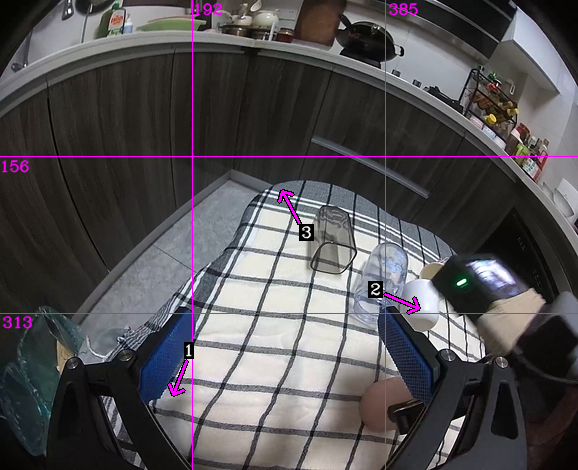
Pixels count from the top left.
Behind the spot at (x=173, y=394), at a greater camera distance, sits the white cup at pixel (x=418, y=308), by 9.3 centimeters.
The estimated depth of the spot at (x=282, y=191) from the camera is 45.8 centimeters.
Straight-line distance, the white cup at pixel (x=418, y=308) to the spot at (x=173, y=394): 33.4 centimeters.
